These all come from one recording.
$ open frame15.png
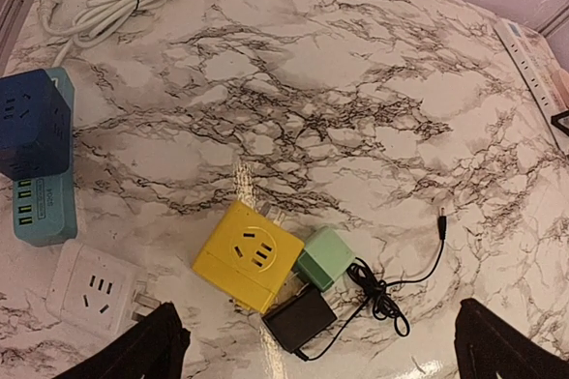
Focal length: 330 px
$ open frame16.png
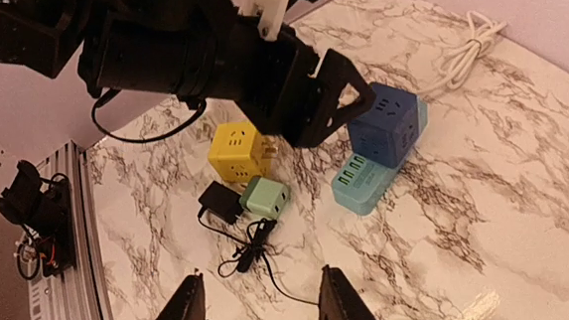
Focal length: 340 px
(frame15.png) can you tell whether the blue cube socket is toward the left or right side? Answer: left
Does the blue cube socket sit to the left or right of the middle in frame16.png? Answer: right
